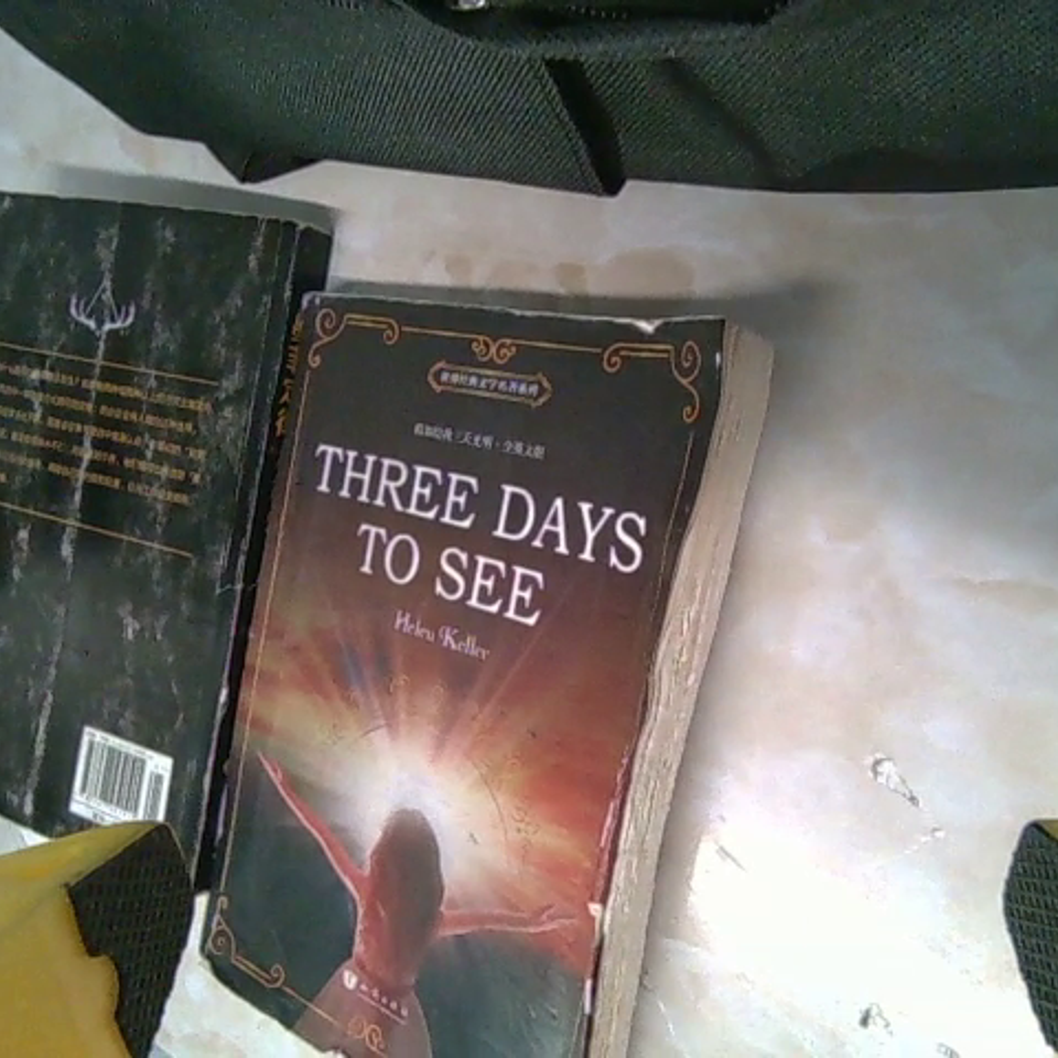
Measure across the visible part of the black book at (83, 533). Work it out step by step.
Actual size ≈ 20.6 cm
Endpoints: (23, 822), (152, 207)
Apparent size = √((152 − 23)² + (822 − 207)²) = 628 px
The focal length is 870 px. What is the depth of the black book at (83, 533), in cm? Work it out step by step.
Distance from the camera = focal length × actual size ÷ apparent size = 870 × 20.6 ÷ 628 = 28.5 cm
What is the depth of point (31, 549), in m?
0.287
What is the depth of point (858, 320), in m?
0.190
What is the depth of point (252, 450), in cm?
25.6
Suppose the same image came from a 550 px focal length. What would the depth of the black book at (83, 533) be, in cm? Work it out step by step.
Distance from the camera = focal length × actual size ÷ apparent size = 550 × 20.6 ÷ 628 = 18.0 cm
